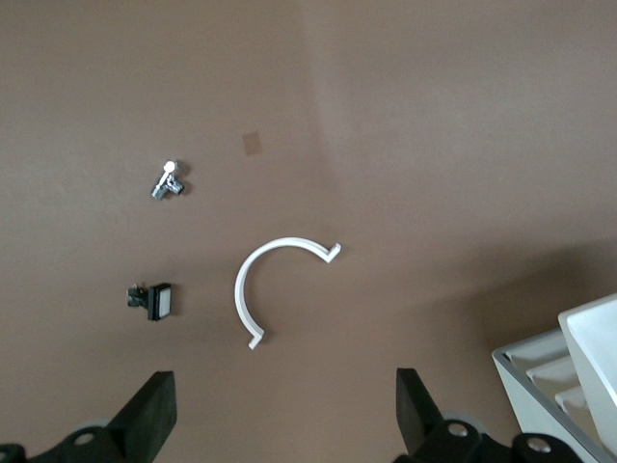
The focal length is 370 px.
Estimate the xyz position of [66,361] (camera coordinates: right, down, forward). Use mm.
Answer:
(-388, 198, 585)

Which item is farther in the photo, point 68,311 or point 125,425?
point 68,311

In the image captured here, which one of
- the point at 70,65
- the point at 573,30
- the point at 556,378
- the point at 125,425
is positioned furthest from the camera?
the point at 70,65

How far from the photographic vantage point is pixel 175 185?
0.532m

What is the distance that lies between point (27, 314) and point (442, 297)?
63.7cm

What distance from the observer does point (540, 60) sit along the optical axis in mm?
502

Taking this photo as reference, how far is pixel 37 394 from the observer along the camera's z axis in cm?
59.3

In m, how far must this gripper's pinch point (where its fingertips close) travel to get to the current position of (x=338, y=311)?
0.398

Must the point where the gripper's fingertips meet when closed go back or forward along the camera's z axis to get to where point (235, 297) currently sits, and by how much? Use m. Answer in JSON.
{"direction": "forward", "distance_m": 0.379}

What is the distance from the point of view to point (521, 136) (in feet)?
1.689

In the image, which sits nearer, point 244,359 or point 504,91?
point 504,91

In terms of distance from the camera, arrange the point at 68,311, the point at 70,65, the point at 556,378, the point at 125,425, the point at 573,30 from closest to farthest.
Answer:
the point at 125,425 → the point at 556,378 → the point at 573,30 → the point at 70,65 → the point at 68,311

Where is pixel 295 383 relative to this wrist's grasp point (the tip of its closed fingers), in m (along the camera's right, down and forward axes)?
(-0.014, 0.165, 0.408)

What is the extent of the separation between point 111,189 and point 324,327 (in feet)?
1.235

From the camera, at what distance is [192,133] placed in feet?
1.751

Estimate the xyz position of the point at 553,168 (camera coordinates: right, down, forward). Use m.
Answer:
(0.339, -0.094, 0.518)

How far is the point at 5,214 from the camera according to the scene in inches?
22.10

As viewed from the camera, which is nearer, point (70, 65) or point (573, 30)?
point (573, 30)

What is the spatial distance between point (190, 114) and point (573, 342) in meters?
0.525

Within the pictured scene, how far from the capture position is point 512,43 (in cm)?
50.1

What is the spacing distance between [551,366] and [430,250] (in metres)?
0.208

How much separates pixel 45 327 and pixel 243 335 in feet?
1.028

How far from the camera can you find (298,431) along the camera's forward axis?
0.581 meters

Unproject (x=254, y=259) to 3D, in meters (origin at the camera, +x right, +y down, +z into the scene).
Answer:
(-0.083, 0.036, 0.550)

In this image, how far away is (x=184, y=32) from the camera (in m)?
0.518

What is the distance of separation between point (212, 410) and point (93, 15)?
605 mm

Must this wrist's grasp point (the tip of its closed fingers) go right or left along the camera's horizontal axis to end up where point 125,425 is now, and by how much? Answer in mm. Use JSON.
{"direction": "left", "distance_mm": 47}
